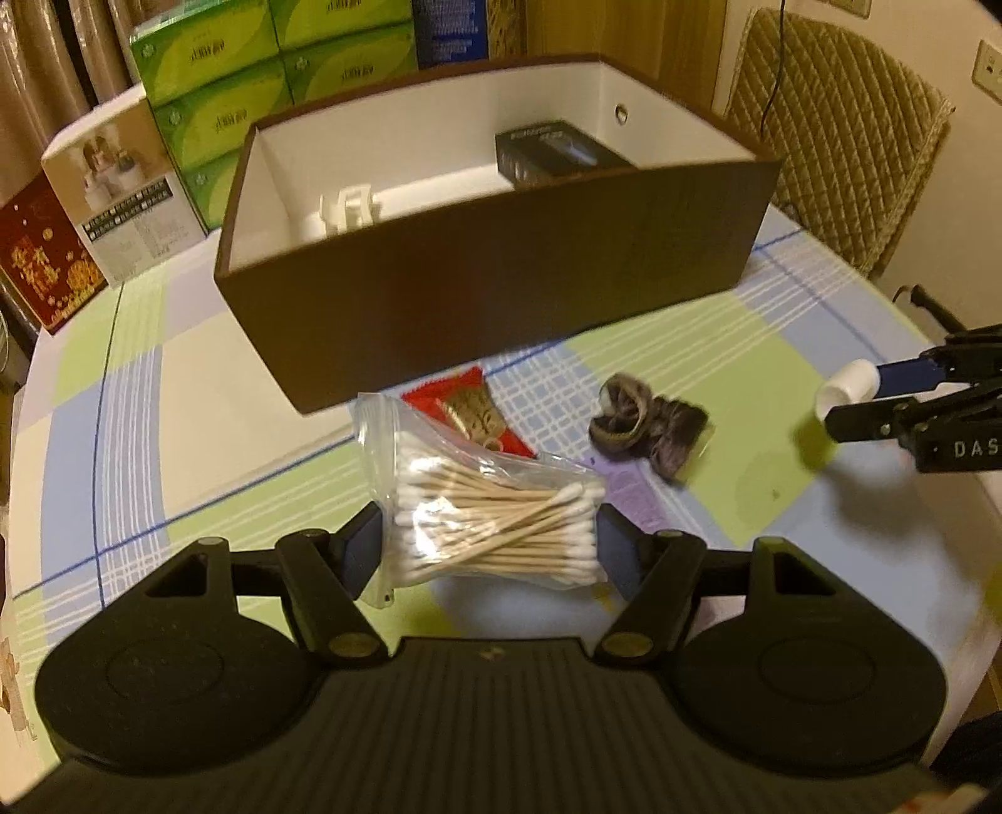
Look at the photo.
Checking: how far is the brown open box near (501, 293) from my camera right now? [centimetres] 26.3 cm.
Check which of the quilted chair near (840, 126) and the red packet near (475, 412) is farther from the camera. The quilted chair.
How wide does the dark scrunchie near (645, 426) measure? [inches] 1.6 in.
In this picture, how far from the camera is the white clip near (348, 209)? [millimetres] 397 mm.
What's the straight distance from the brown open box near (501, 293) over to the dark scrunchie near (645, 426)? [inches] 4.3 in.
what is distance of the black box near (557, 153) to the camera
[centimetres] 37.4 cm.
